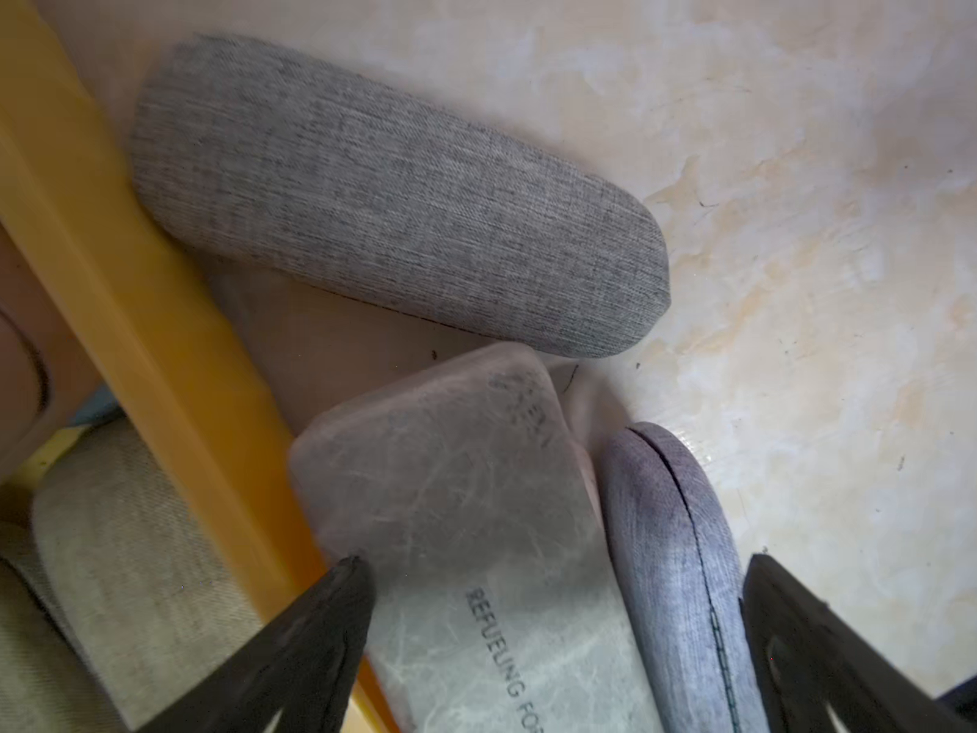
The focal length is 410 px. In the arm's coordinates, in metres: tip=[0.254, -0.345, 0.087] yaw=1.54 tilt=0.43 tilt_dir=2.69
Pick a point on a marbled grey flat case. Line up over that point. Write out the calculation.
Marbled grey flat case: pixel (466, 521)
Where the gripper would land: (539, 557)
Gap right in the picture ≈ -0.019 m
Gap up in the picture ≈ 0.010 m
Picture right, in the arm's axes = (cos(yaw), sin(yaw)) = (cos(1.54), sin(1.54)) = (0.031, 1.000)
Picture up, in the arm's axes = (-sin(yaw), cos(yaw)) = (-1.000, 0.031)
Move = gap right × picture right + gap up × picture up = -0.019 × (0.031, 1.000) + 0.010 × (-1.000, 0.031) = (-0.011, -0.019) m
New position = tip + move = (0.254, -0.345) + (-0.011, -0.019) = (0.243, -0.364) m
Length of the move = √((-0.011)² + (-0.019)²) = 0.022 m
Already lined up (within 0.02 m)? 0.022 ≥ 0.02, so no
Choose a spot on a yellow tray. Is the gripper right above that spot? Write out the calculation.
Yellow tray: pixel (116, 253)
Where the gripper would land: (539, 557)
Gap right in the picture ≈ -0.093 m
Gap up in the picture ≈ 0.071 m
Picture right, in the arm's axes = (cos(yaw), sin(yaw)) = (cos(1.54), sin(1.54)) = (0.031, 1.000)
Picture up, in the arm's axes = (-sin(yaw), cos(yaw)) = (-1.000, 0.031)
Move = gap right × picture right + gap up × picture up = -0.093 × (0.031, 1.000) + 0.071 × (-1.000, 0.031) = (-0.074, -0.091) m
New position = tip + move = (0.254, -0.345) + (-0.074, -0.091) = (0.180, -0.436) m
Length of the move = √((-0.074)² + (-0.091)²) = 0.117 m
Lined up (within 0.02 m)? 0.117 ≥ 0.02, so no
